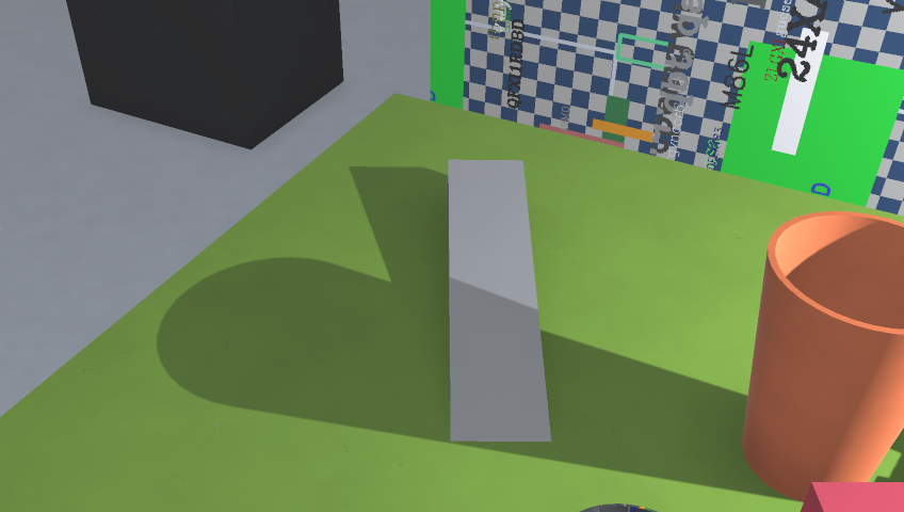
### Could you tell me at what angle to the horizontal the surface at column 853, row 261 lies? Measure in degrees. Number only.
83

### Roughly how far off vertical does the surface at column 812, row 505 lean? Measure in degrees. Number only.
0

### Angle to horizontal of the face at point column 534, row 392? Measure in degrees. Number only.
8

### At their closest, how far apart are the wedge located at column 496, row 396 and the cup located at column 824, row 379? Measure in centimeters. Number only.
8.8

